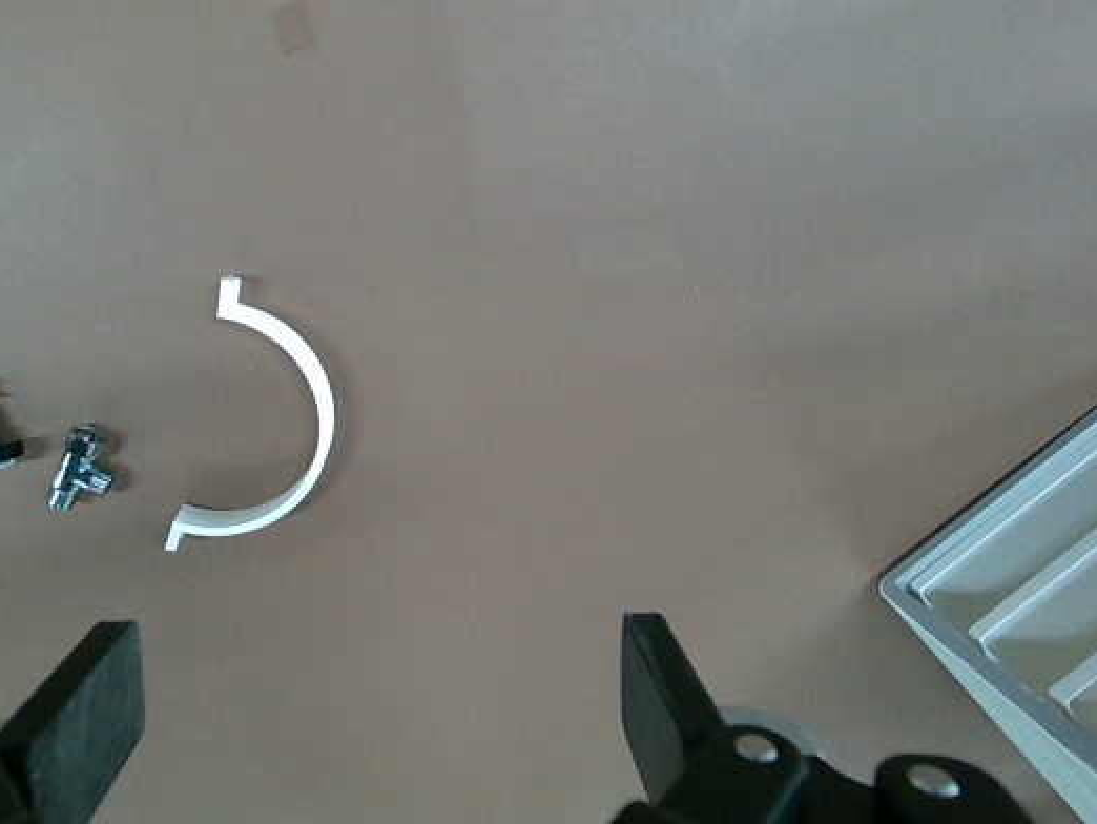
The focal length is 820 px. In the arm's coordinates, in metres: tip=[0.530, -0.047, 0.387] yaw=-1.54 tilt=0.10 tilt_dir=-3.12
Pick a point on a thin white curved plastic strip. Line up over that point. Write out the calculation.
Thin white curved plastic strip: pixel (194, 520)
Going straight down, the gripper lands at: (422, 313)
Error right in the picture ≈ -0.160 m
Error up in the picture ≈ -0.140 m
Picture right, in the arm's axes = (cos(yaw), sin(yaw)) = (cos(-1.54), sin(-1.54)) = (0.031, -1.000)
Picture up, in the arm's axes = (-sin(yaw), cos(yaw)) = (1.000, 0.031)
Move = error right × picture right + error up × picture up = -0.160 × (0.031, -1.000) + (-0.140) × (1.000, 0.031) = (-0.145, 0.156) m
Goal = tip + move = (0.530, -0.047) + (-0.145, 0.156) = (0.385, 0.109) m
Length of the move = √((-0.145)² + 0.156²) = 0.213 m
Lined up before moving (within 0.02 m)? 0.213 ≥ 0.02, so no
